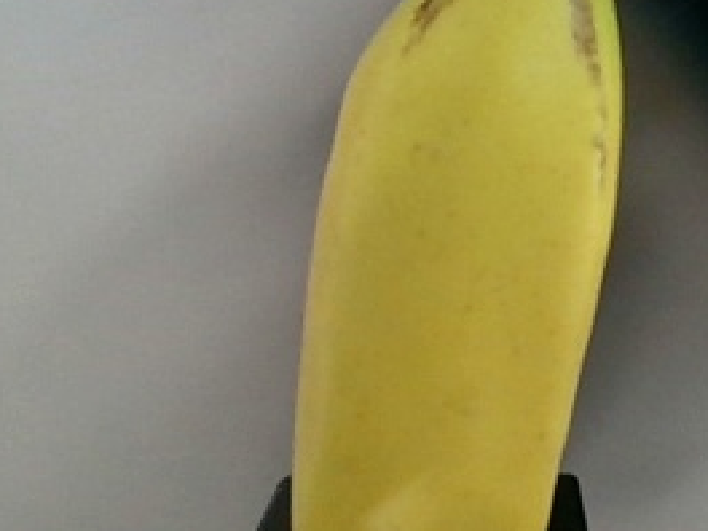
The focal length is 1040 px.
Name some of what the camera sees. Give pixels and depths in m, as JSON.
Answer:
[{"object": "banana", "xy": [446, 296], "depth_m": 0.126}]

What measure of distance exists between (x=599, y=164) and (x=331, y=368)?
0.042 meters

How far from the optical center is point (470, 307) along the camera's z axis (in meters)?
0.126

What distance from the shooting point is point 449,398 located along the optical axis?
0.130 meters

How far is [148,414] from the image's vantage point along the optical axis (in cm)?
36.5

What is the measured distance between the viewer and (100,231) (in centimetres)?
33.6

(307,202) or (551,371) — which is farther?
(307,202)

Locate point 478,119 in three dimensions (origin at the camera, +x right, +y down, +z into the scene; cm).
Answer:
(1.5, -1.7, 12.0)

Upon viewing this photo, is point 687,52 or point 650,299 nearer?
point 687,52

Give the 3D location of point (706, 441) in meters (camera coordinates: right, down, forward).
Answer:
(0.127, 0.064, 0.371)

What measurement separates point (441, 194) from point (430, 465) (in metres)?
0.035

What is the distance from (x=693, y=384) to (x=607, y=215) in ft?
0.834

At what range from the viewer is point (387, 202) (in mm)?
126

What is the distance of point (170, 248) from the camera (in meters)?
0.338

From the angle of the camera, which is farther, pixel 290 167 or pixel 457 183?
pixel 290 167

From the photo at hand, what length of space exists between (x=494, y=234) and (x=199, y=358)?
24.4cm

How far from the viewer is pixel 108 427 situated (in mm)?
367

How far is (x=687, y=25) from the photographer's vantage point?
0.305 meters
